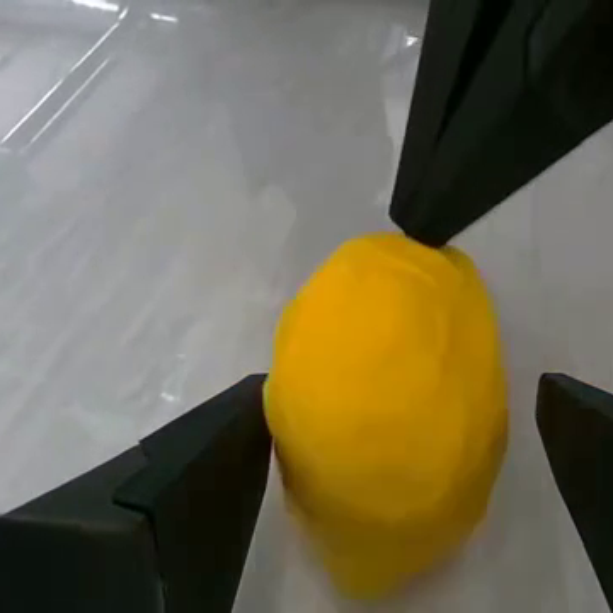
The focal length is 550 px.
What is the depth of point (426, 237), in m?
0.108
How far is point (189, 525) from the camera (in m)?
0.069
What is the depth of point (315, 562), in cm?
11.3
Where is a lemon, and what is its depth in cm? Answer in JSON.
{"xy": [390, 399], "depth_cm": 8.3}
